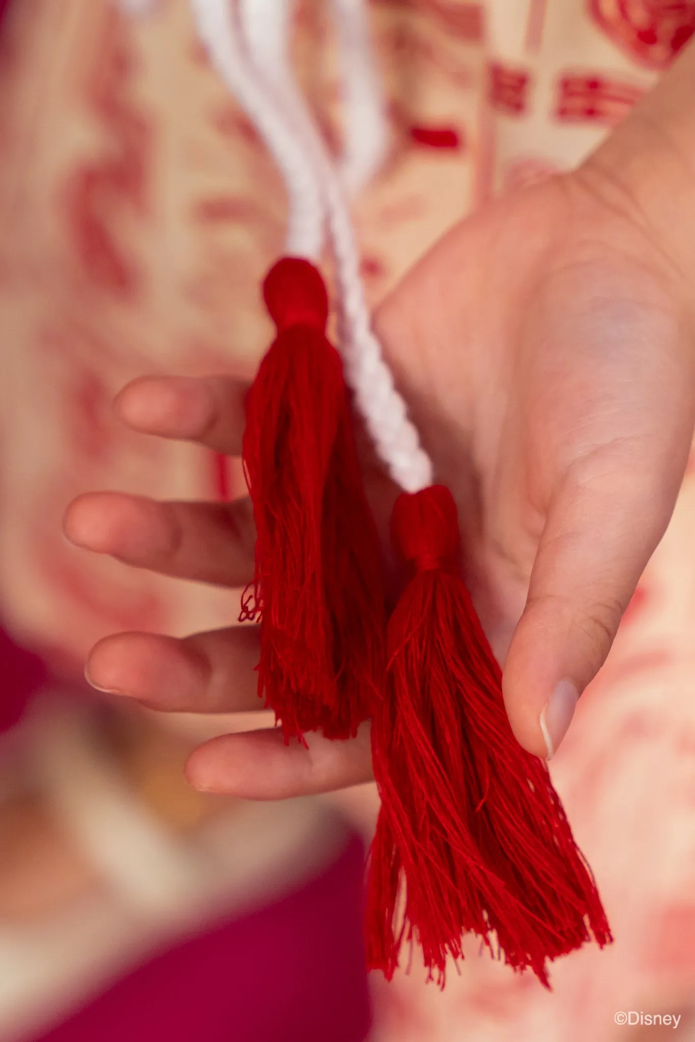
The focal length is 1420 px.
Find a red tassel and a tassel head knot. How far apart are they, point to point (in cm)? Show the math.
Red tassel: at (463, 786), depth ≈ 25.1 cm
Tassel head knot: at (426, 529), depth ≈ 27.6 cm
Gap across the image ≈ 4.6 cm
Depth gap = 27.6 - 25.1 = 2.5 cm
Distance = √(gap across the image² + depth gap²) = √(4.6² + 2.5²) = 5.2 cm
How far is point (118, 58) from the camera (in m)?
0.35
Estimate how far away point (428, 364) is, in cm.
30.8
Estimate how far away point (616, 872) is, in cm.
33.9
